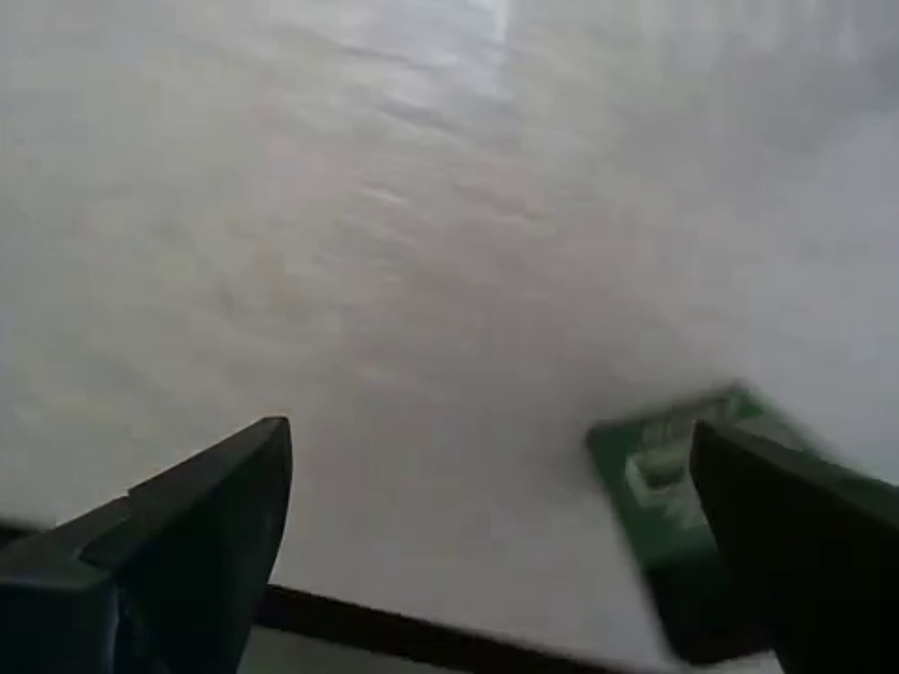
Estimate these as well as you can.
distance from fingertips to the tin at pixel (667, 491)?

4.1 in

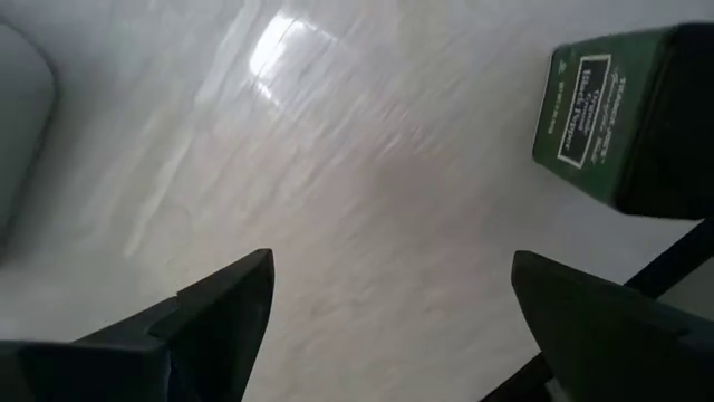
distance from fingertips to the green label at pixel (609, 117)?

3.7 in

